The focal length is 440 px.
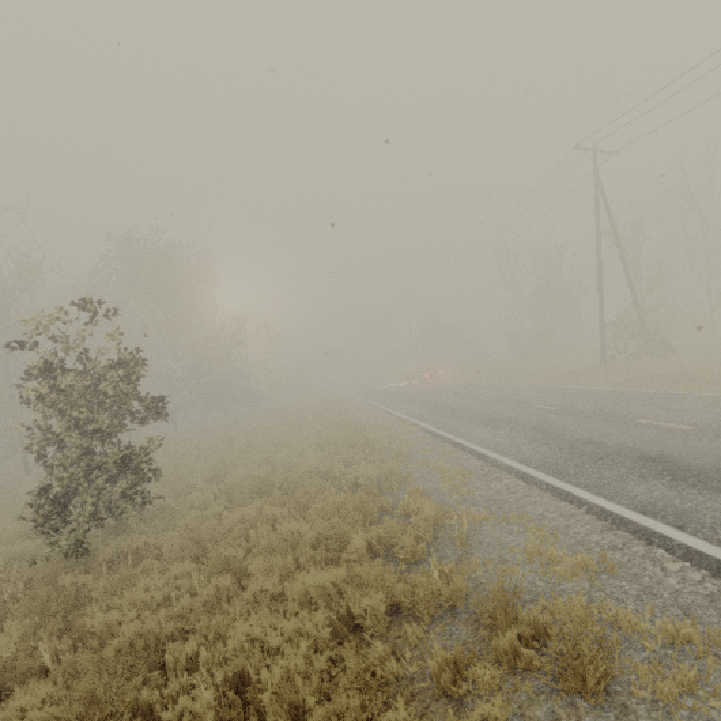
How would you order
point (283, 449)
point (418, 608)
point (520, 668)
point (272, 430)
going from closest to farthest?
point (520, 668), point (418, 608), point (283, 449), point (272, 430)

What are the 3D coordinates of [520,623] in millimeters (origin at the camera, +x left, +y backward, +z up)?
(-1555, -4090, -2562)

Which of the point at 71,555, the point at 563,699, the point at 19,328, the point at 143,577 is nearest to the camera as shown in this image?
the point at 563,699

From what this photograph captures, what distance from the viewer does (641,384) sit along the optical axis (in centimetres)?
1648

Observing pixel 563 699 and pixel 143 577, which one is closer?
pixel 563 699

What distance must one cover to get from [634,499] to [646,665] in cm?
338

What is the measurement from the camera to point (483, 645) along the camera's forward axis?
414 centimetres

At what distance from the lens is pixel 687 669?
3352 mm

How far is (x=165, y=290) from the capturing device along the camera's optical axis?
30.0 metres

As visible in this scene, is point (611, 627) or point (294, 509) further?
point (294, 509)

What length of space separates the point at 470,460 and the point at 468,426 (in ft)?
11.6

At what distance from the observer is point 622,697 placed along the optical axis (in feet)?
10.6

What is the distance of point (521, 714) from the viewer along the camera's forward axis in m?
3.28

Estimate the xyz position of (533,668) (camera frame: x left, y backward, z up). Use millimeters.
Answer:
(-1526, -3685, -2711)

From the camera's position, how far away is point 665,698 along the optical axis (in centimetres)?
309

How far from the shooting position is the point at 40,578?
27.5 feet

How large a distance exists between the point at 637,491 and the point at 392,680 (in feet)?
15.7

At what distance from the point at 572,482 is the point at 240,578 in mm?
5789

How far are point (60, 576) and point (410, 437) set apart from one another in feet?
34.0

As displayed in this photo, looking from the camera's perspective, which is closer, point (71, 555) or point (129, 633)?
point (129, 633)

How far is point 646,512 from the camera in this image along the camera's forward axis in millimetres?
5803
